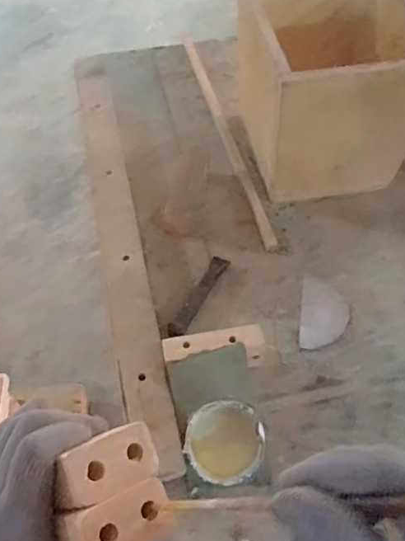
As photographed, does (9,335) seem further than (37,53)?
No

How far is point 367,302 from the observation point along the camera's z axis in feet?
2.313

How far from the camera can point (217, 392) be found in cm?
59.9

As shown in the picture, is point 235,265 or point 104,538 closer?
point 104,538

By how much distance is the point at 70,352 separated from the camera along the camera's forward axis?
152.3 centimetres

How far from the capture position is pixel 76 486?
0.826 feet

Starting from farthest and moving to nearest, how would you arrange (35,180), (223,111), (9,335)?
1. (35,180)
2. (9,335)
3. (223,111)

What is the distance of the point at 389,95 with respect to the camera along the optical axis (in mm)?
666

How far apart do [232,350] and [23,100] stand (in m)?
2.106

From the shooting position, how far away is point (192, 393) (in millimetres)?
591

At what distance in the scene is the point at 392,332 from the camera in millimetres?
681

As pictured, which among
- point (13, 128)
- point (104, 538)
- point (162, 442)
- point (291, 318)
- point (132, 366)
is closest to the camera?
point (104, 538)

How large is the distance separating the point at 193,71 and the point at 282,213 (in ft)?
1.306

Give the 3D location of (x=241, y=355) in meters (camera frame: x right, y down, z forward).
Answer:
(0.046, 0.099, 0.610)

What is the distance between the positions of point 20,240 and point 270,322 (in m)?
1.328

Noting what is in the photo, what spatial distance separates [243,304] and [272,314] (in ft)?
0.134

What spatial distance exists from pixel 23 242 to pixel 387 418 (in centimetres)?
146.6

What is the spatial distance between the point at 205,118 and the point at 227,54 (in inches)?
10.39

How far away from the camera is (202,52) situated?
1090mm

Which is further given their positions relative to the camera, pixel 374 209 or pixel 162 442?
pixel 374 209

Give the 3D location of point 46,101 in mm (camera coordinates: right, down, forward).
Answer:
(-692, -746, 2335)

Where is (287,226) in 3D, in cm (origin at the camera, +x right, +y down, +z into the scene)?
(13.0, -6.7, 79.4)

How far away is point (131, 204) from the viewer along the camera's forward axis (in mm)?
776
